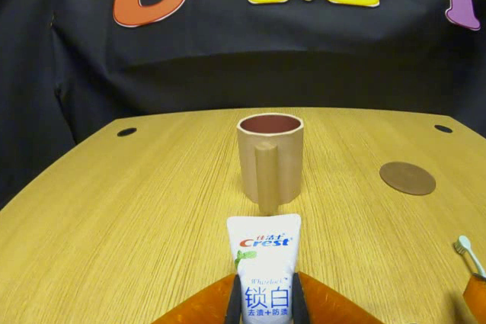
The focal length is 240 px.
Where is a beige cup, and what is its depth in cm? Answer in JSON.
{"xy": [261, 171], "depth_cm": 21.8}
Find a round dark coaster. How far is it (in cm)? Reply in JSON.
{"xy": [407, 177], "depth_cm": 30.5}
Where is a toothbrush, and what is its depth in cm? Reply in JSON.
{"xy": [462, 244], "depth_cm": 18.1}
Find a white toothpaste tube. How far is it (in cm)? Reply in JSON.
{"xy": [261, 234], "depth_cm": 15.1}
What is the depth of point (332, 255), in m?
0.206
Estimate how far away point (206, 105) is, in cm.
63.0
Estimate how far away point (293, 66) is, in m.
0.554
